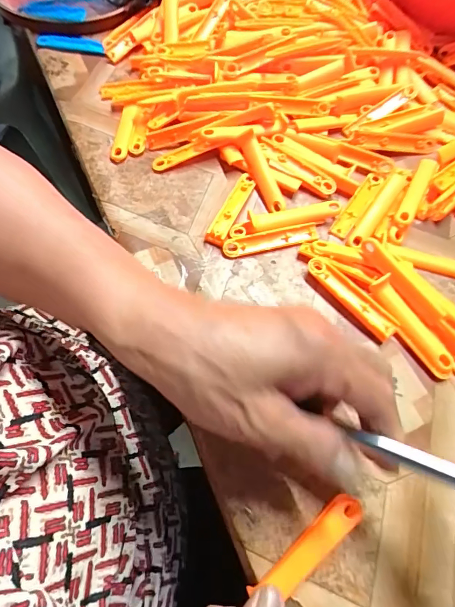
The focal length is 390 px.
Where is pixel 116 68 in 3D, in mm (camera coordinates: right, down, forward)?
(-109, -231, 388)

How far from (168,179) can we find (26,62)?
2.091 ft

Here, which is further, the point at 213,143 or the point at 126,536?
the point at 213,143

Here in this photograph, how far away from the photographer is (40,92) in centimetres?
79.6

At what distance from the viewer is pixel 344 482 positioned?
0.237m

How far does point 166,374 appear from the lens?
17.1 cm

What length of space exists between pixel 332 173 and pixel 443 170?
0.308ft

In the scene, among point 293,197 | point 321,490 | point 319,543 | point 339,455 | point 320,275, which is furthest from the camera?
point 293,197

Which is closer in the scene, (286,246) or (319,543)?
(319,543)

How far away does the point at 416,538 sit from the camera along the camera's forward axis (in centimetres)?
22.5

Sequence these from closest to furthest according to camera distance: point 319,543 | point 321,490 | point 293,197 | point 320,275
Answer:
point 319,543 → point 321,490 → point 320,275 → point 293,197

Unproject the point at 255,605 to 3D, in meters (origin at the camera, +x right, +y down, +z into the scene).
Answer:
(0.014, 0.152, 0.198)

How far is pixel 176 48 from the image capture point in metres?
0.360

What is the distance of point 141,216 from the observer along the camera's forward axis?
31.8cm

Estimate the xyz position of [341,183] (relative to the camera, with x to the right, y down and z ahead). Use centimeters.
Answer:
(9.5, -10.0, 32.9)

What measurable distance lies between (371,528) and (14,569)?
18.7 centimetres

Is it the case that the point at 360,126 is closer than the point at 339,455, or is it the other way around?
the point at 339,455

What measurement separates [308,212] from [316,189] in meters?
0.029

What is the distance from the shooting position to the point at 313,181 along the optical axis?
330mm

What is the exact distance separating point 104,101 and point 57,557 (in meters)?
0.362

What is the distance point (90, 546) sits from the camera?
22.6 cm

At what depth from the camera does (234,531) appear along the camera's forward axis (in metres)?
0.227

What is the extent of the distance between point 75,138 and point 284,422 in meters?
0.312
